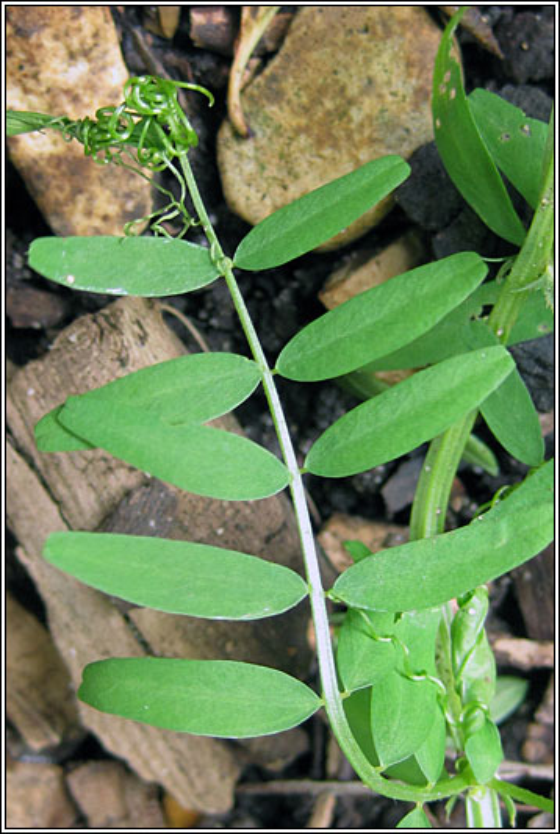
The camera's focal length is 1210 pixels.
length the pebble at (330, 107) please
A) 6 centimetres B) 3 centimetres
B) 3 centimetres
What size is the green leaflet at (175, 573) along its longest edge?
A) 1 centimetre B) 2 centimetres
B) 2 centimetres
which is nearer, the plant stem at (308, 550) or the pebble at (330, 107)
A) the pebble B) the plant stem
B) the plant stem
